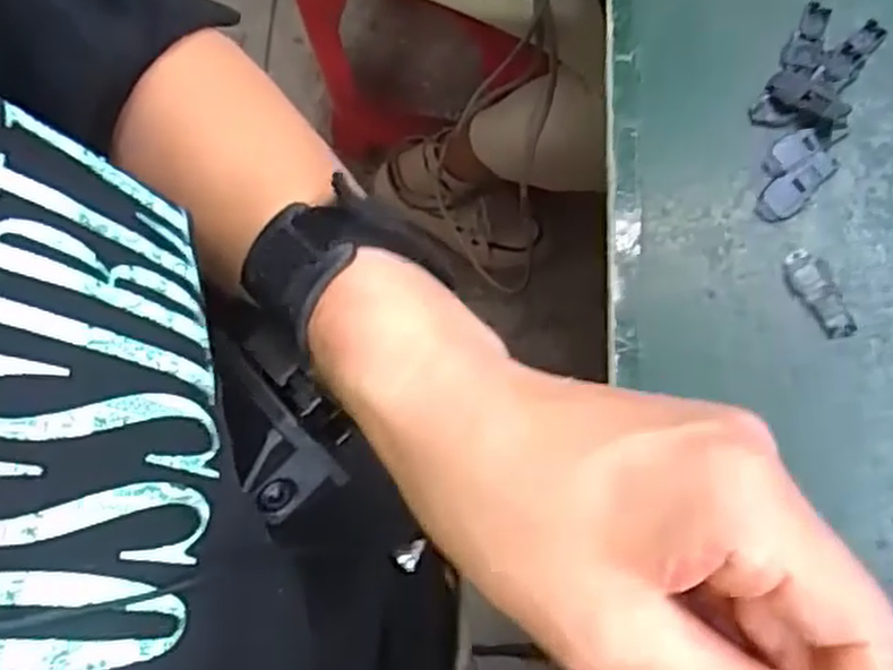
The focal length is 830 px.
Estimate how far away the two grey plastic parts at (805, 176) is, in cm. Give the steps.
Edges: (803, 128), (778, 224)
True span ≈ 4.3 cm
Apparent span = √((803 - 778)² + (224 - 128)²) = 99 px
Distance = focal length × true span / apparent span = 830 × 4.3 / 99 = 36.1 cm
